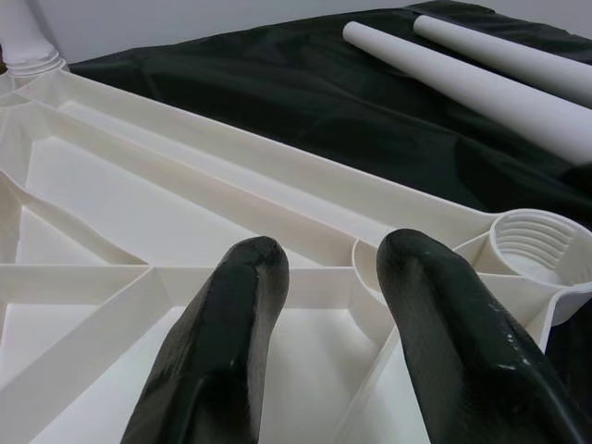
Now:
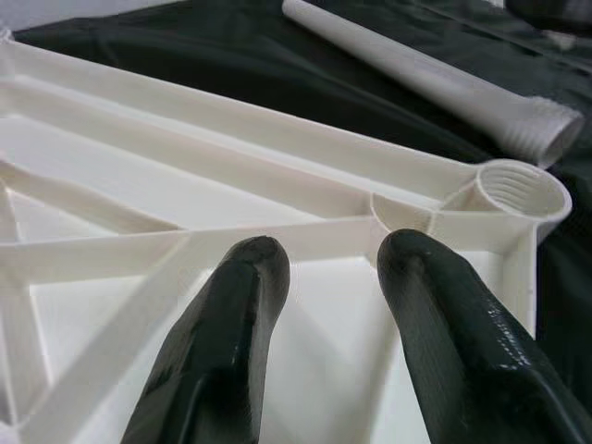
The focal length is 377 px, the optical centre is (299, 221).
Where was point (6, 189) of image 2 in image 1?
[22, 207]
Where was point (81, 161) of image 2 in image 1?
[95, 184]
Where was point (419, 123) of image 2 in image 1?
[450, 160]
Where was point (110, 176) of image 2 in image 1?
[115, 200]
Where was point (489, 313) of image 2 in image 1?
on the gripper
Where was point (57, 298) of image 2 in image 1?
[25, 321]
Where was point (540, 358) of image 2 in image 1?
on the gripper
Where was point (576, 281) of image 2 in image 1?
out of view
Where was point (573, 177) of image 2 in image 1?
out of view
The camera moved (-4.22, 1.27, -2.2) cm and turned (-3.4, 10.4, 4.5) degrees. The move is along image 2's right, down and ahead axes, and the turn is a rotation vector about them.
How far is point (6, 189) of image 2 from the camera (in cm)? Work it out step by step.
In image 1: (22, 207)
Lens distortion: small
Corrected for the turn = (22, 207) rotated by (3.4, -10.4, -4.5) degrees = (-103, 209)
Shift in x = -103 - 6 = -109 px
Pixels from centre = -103 - 299 = -402 px
Depth = (focal length * move right - pixels from centre * move ahead) / shift = (377 * (-4.22) - (-402) * (-2.2)) / (-109) = (-1590.94 - 884.4) / (-109) = -2475.34 / (-109) = 22.7 cm
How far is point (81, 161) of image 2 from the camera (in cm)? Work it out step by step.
In image 1: (95, 184)
Lens distortion: small
Corrected for the turn = (95, 184) rotated by (3.4, -10.4, -4.5) degrees = (-10, 176)
Shift in x = -10 - 81 = -91 px
Pixels from centre = -10 - 299 = -309 px
Depth = (focal length * move right - pixels from centre * move ahead) / shift = (377 * (-4.22) - (-309) * (-2.2)) / (-91) = (-1590.94 - 679.8) / (-91) = -2270.74 / (-91) = 25.0 cm
